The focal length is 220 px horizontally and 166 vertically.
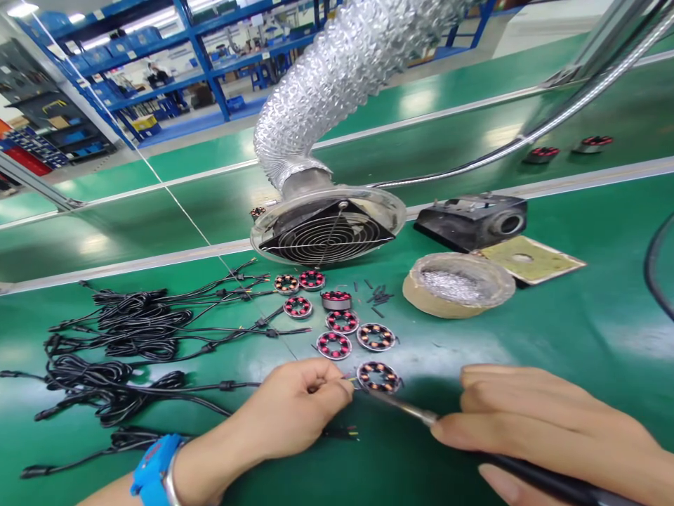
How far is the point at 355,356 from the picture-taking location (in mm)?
271

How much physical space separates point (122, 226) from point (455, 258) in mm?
881

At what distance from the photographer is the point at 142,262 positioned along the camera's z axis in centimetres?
36.3

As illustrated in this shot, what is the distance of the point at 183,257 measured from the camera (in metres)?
0.374

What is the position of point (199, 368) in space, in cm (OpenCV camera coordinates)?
(-19.2, 22.4, 27.3)

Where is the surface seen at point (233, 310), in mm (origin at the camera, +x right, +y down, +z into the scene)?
(-148, 113, 297)

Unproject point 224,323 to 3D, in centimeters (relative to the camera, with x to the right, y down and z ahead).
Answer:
(-15.4, 13.3, 28.1)

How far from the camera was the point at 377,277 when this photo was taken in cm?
34.9

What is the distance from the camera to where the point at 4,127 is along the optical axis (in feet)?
7.016

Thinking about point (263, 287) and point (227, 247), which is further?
point (227, 247)

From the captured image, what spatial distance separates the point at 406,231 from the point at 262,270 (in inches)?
9.52

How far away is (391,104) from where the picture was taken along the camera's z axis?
18.660 ft

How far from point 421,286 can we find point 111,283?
518 millimetres

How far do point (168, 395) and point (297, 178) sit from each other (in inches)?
16.09

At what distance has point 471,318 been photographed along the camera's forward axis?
31.0cm

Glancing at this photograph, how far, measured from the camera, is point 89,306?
28.8 cm

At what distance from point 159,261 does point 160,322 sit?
18.4 centimetres

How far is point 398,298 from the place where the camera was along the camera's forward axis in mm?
326

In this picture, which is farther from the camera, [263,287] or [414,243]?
[414,243]

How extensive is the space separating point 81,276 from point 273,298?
439 millimetres
